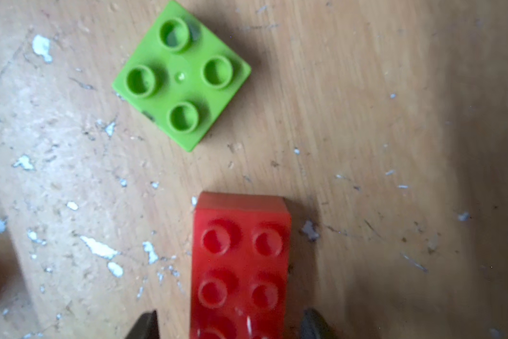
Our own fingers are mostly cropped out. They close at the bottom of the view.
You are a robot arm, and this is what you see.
lateral delta fingertips to the lime green brick
Left 1.2 centimeters
What advance is still needed to bring the fingertips level with the lime green brick?
a: 3.1 centimeters
b: 21.9 centimeters
c: 6.0 centimeters
d: 11.4 centimeters
a
